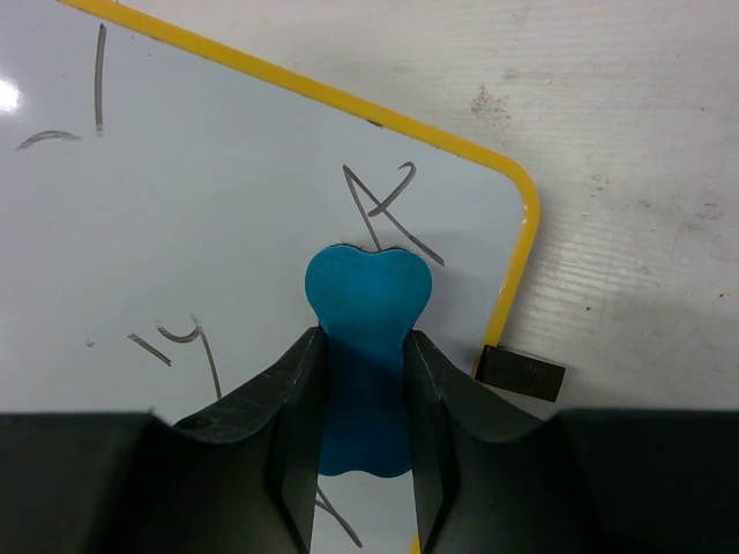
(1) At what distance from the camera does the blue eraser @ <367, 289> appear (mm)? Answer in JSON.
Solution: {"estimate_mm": 138}
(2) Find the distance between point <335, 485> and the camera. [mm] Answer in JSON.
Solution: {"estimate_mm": 170}
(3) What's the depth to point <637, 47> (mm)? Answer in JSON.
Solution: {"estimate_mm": 174}
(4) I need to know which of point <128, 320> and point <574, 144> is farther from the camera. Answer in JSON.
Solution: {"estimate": "point <574, 144>"}
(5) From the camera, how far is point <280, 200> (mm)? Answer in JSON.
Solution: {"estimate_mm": 152}
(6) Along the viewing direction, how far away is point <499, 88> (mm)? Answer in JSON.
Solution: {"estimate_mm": 197}
